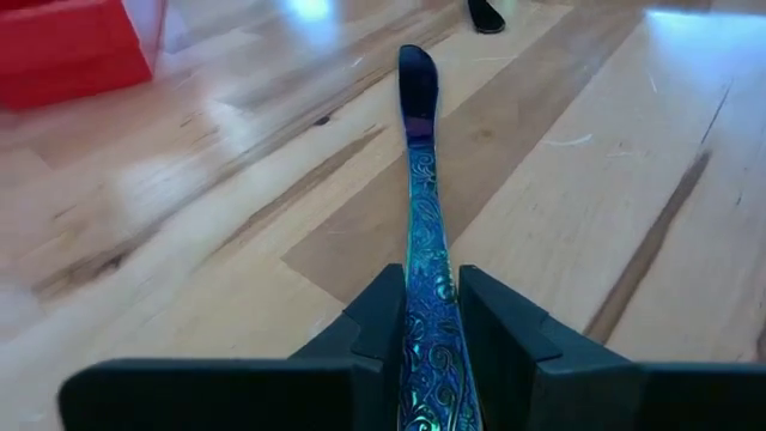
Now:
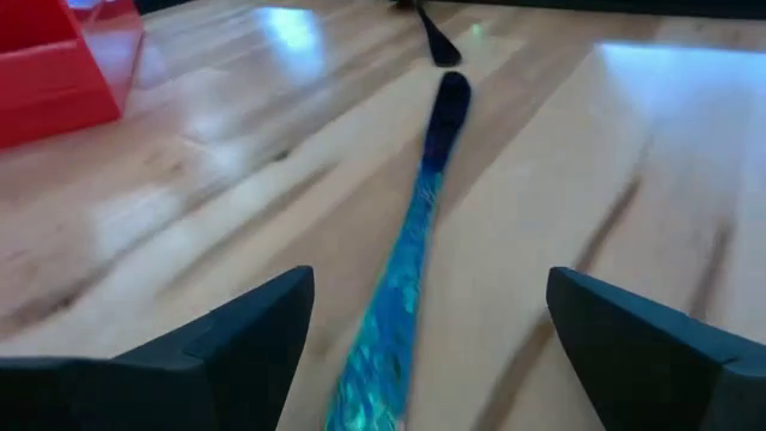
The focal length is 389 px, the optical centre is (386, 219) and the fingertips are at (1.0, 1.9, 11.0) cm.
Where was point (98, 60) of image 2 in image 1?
[131, 15]
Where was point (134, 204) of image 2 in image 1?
[171, 166]
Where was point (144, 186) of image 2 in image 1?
[179, 148]
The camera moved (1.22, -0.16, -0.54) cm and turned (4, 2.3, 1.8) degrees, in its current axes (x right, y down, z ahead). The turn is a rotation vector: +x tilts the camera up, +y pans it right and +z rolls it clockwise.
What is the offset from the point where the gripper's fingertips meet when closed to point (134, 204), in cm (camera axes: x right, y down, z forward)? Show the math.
Same point in image 1: (171, 166)
Lens distortion: small, but the shift is too small to rely on once the turn is undone
Depth by eye ~ 20.0 cm
Right of the camera = (x - centre x) * depth / focal length = (134 - 386) * 20.0 / 389 = -13.0 cm
Down from the camera = (y - centre y) * depth / focal length = (204 - 219) * 20.0 / 389 = -0.8 cm
From the fingertips = (right, down, depth) - fingertips = (-13.0, -0.8, 20.0) - (1.0, 1.9, 11.0) = (-14.0, -2.7, 9.0) cm
Between the fingers? no
